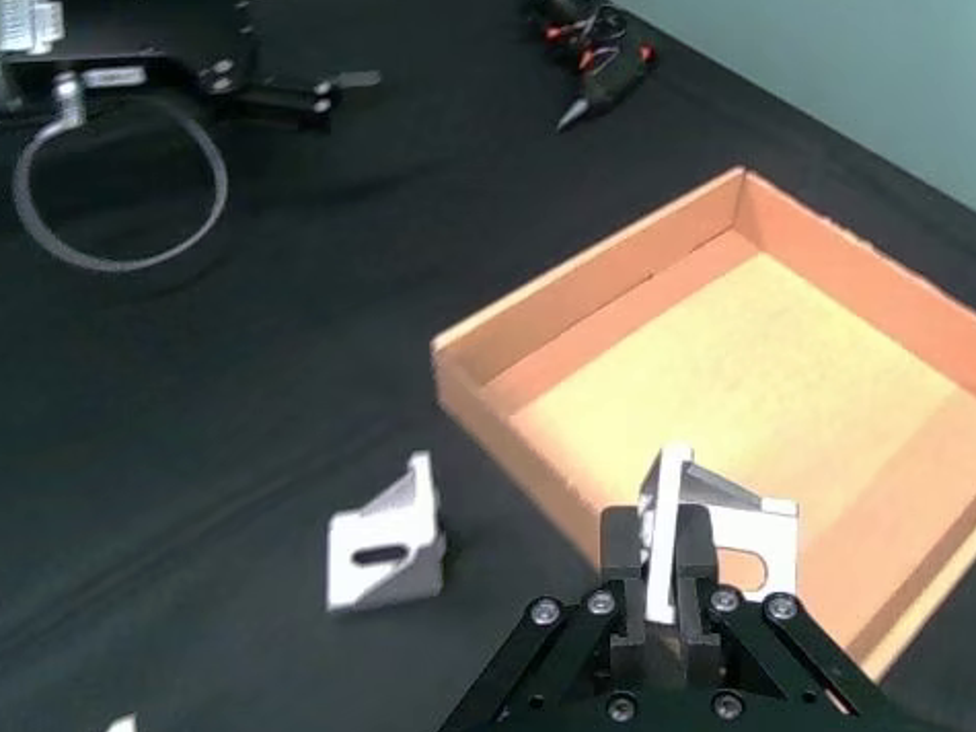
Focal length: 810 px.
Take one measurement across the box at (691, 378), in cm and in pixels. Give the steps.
Real size ≈ 20.2 cm
Endpoints: (535, 279), (975, 557)
Size in pixels = √((975 - 535)² + (557 - 279)²) = 520 px
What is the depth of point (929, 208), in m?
0.491
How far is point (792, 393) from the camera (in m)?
0.376
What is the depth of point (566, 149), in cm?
51.1
